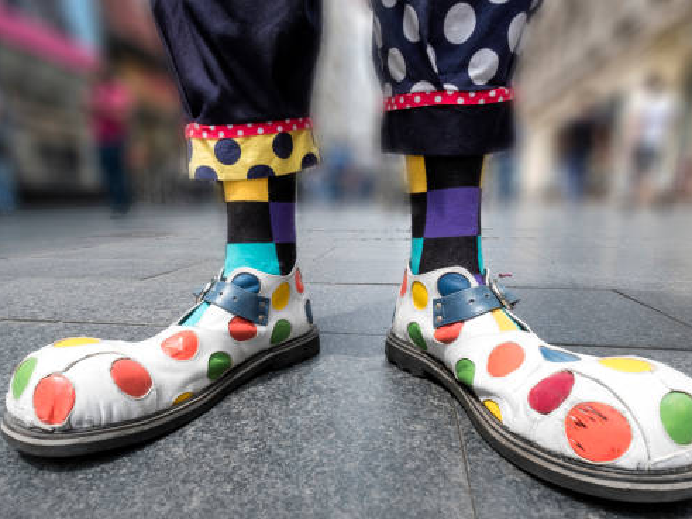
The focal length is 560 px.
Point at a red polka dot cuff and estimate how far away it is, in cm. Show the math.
Position in the image: (447, 99)
Edge pixels: (384, 103), (513, 93)
Span in the image = √((513 − 384)² + (103 − 93)²) = 129 px
Real span ≈ 16.5 cm
Depth = focal length × real span / span in the image = 560 × 16.5 / 129 = 71.6 cm
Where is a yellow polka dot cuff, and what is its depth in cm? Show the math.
Position in the image: (250, 150)
Edge pixels: (189, 154), (316, 145)
Span in the image = √((316 − 189)² + (154 − 145)²) = 127 px
Real span ≈ 17.8 cm
Depth = focal length × real span / span in the image = 560 × 17.8 / 127 = 78.5 cm
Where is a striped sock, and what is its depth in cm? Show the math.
Position in the image: (446, 213)
Edge pixels: (443, 157), (447, 265)
Span in the image = √((447 − 443)² + (265 − 157)²) = 108 px
Real span ≈ 15.3 cm
Depth = focal length × real span / span in the image = 560 × 15.3 / 108 = 79.3 cm
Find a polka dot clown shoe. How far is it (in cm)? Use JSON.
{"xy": [555, 397], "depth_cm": 60.0}
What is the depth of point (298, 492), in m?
0.568
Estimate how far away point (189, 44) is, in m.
0.747
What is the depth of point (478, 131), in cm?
71.5
